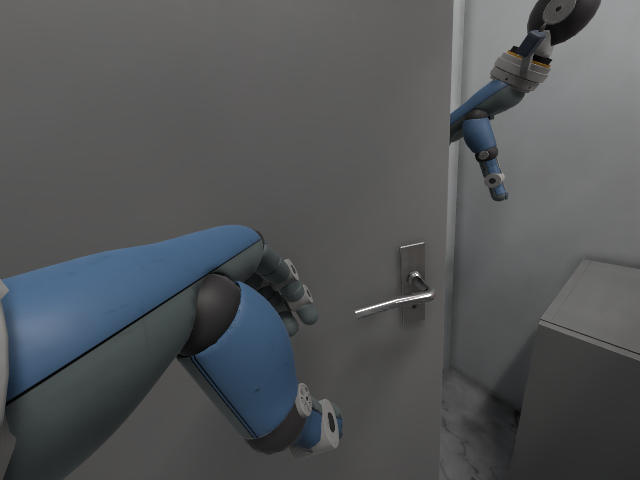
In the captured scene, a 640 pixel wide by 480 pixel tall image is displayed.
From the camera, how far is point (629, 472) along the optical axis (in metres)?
0.482

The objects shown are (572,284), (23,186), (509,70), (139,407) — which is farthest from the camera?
(572,284)

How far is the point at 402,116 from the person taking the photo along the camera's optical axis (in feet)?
1.006

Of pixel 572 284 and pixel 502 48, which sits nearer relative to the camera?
pixel 572 284

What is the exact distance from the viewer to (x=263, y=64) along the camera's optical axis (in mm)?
264

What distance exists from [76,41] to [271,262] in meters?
0.296

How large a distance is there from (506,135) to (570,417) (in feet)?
2.692

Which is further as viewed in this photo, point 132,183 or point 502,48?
point 502,48

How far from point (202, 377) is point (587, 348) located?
0.724m

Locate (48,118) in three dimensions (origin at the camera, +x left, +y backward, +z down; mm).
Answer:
(288, -247, -129)

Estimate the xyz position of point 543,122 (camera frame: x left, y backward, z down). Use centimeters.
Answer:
(-69.5, -72.3, -36.5)

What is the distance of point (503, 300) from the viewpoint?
0.980m

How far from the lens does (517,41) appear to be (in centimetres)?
71.5

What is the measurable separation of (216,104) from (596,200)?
3.352 ft

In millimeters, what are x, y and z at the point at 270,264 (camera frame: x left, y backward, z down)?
(46, -215, 23)

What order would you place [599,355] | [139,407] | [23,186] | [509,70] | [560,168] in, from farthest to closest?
1. [560,168]
2. [599,355]
3. [509,70]
4. [139,407]
5. [23,186]

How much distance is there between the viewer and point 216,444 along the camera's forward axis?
0.429 meters

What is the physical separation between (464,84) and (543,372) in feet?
3.088

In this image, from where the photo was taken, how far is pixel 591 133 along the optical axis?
0.654 m

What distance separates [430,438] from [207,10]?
0.838 meters

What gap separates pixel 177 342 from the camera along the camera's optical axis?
0.085m

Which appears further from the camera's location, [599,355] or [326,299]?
[599,355]

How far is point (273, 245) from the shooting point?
0.331 metres
